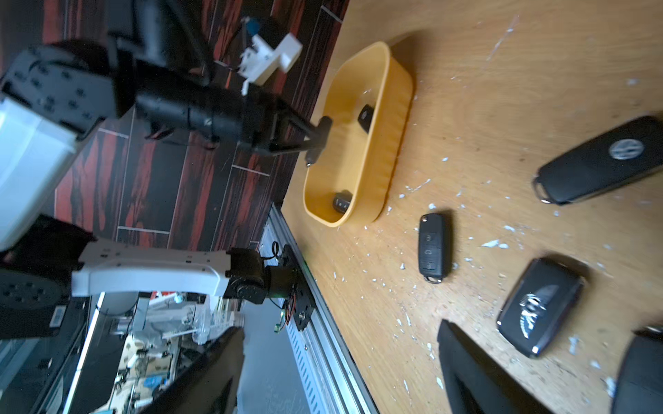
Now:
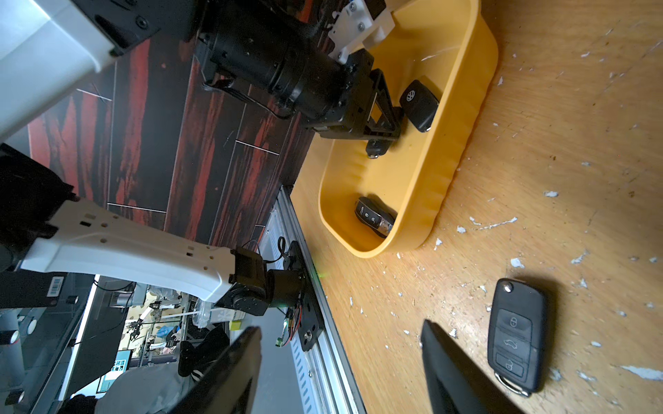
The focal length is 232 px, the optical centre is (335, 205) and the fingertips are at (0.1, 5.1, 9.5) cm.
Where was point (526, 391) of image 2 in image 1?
[439, 278]
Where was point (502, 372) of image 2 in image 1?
[426, 272]
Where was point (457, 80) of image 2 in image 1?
[384, 99]
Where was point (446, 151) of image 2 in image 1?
[385, 146]
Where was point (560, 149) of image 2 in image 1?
[447, 132]
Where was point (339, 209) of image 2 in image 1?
[320, 204]
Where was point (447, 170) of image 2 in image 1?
[388, 159]
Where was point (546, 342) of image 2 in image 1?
[446, 244]
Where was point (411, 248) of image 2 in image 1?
[372, 219]
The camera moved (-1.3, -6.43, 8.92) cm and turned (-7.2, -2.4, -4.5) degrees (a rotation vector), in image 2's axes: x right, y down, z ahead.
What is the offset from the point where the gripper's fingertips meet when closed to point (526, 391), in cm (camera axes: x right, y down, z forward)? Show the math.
Same point in image 1: (439, 278)
Lens distortion: small
Without the rotation = (439, 278) rotated by (7.2, 2.4, 4.5) degrees = (442, 256)
Parallax in y = 256 - 391 = -135 px
Pixels from centre = 256 - 205 = 51 px
Depth = (focal length · move down - pixels from centre · move ahead) / parallax = (232 · (-6.43) - 51 · 8.92) / (-135) = (-1491.76 - 454.92) / (-135) = -1946.68 / (-135) = 14.4 cm
Right of the camera ≈ 11.9 cm
Down from the camera ≈ 10.8 cm
Offset = (right, down, depth) - fingertips = (11.9, 10.8, 14.4) - (0.1, 5.1, 9.5) = (11.8, 5.7, 4.9) cm
Between the fingers? no
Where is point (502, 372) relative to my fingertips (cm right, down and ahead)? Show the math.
Same point in image 1: (426, 272)
Lens distortion: small
Without the rotation = (426, 272) rotated by (7.2, 2.4, 4.5) degrees = (430, 249)
Parallax in y = 249 - 372 = -123 px
Pixels from centre = 249 - 205 = 44 px
Depth = (focal length · move down - pixels from centre · move ahead) / parallax = (232 · (-6.43) - 44 · 8.92) / (-123) = (-1491.76 - 392.48) / (-123) = -1884.24 / (-123) = 15.3 cm
Right of the camera ≈ 11.1 cm
Down from the camera ≈ 10.3 cm
Offset = (right, down, depth) - fingertips = (11.1, 10.3, 15.3) - (0.1, 5.1, 9.5) = (11.0, 5.2, 5.8) cm
Between the fingers? no
